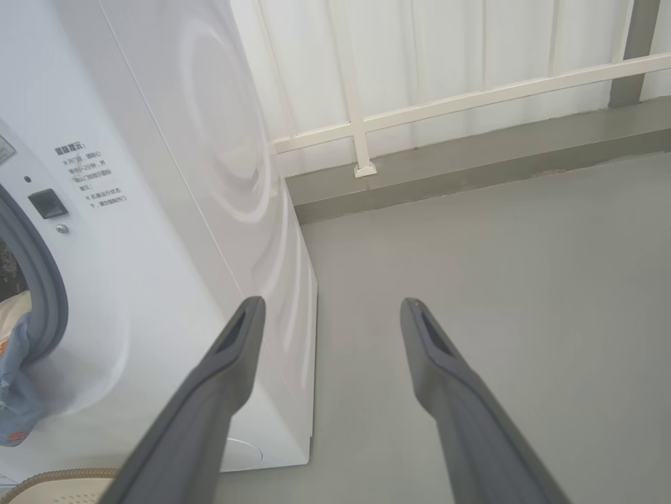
1. I'd like to know which is nearer the camera: the spot at (654, 78) or the spot at (666, 437).
spot at (666, 437)
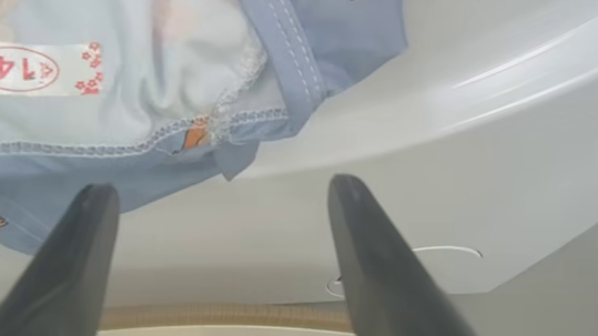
2. I'd like to know which is nearer the camera: the spot at (149, 81) or the spot at (318, 296).
spot at (149, 81)
